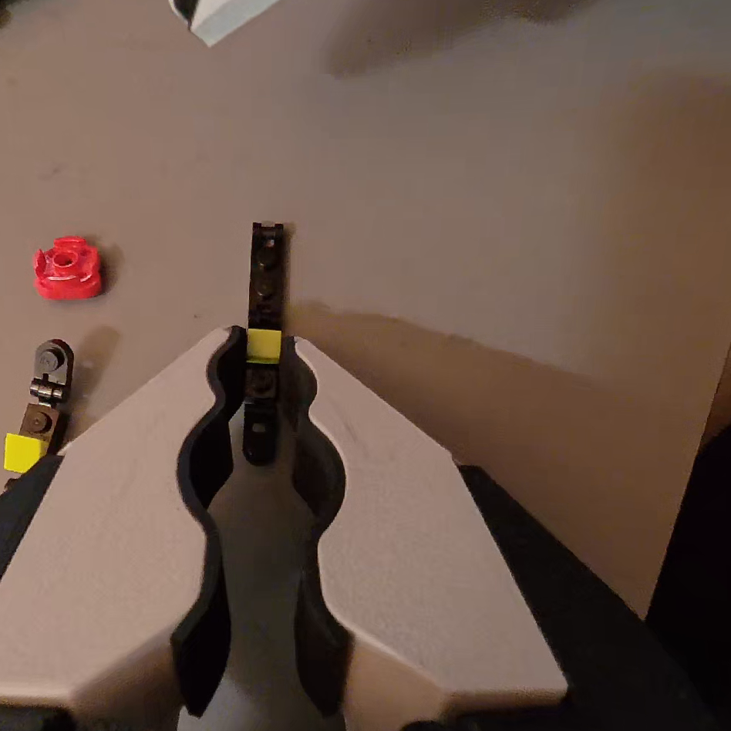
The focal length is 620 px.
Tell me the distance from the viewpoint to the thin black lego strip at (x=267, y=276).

156 mm

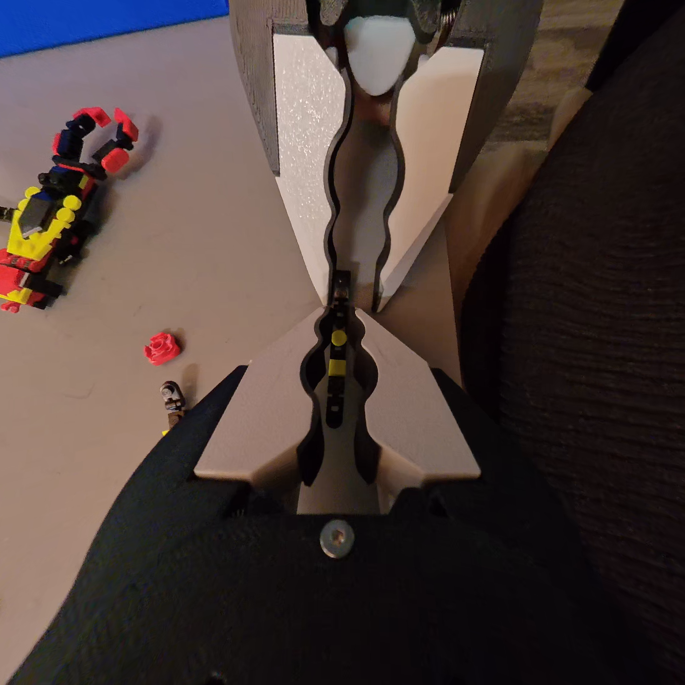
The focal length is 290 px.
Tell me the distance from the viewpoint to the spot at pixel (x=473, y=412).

80 mm

